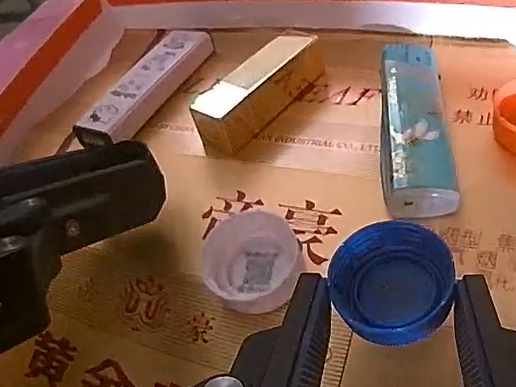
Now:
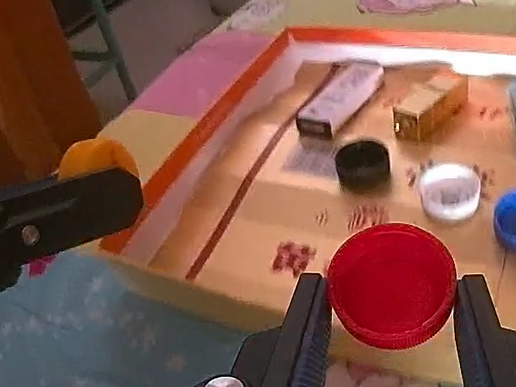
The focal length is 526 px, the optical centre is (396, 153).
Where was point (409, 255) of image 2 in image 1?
moved
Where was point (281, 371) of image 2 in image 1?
on the gripper
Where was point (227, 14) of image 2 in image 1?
out of view
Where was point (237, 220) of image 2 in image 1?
out of view
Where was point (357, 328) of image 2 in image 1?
on the gripper
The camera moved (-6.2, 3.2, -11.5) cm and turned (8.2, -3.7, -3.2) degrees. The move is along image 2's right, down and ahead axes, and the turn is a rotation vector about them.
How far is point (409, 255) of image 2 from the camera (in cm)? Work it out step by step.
In image 1: it moved, so can't triangulate
Estimated depth ≈ 12.5 cm
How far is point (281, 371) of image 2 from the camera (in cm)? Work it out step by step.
In image 1: it moves with the camera, so can't triangulate
Estimated depth ≈ 8.3 cm
